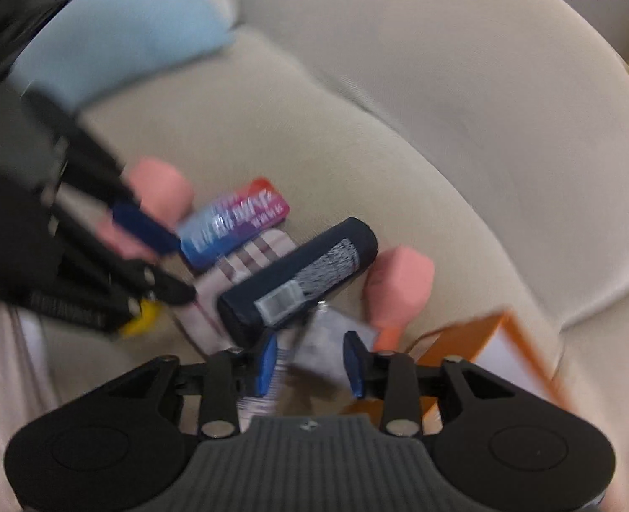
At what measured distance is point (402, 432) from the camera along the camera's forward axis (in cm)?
5.4

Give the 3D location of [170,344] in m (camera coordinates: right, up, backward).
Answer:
(-0.088, -0.053, -0.171)

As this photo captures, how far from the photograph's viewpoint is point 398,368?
8.7 centimetres

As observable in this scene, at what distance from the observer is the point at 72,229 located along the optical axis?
0.313 ft

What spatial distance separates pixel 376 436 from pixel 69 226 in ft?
0.411

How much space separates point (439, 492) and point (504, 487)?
1.2cm

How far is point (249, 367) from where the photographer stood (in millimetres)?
98

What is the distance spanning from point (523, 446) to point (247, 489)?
0.051 metres

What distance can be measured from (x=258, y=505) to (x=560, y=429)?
0.200 ft

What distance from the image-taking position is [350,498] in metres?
0.036

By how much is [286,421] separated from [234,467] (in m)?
0.017

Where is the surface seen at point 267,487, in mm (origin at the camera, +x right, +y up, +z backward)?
(-8, -36, -39)

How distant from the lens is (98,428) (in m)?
0.046

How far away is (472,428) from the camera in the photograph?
0.166 ft

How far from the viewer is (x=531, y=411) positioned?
0.051 meters

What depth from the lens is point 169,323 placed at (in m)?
0.176

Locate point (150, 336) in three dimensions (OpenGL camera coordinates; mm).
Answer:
(-103, -50, -171)
